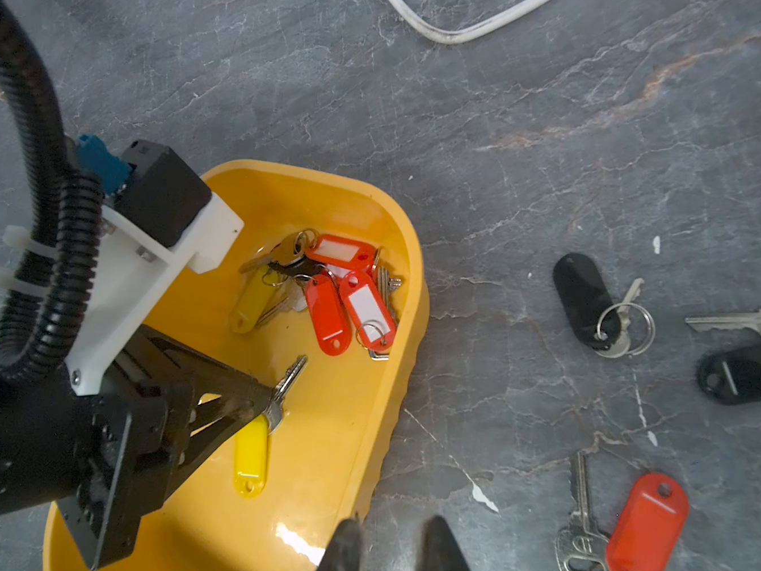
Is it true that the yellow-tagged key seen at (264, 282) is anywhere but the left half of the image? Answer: no
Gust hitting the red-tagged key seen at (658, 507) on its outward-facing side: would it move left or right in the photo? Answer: left
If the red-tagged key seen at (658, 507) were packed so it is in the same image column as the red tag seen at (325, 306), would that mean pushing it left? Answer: yes
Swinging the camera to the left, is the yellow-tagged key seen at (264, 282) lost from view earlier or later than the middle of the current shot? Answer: later
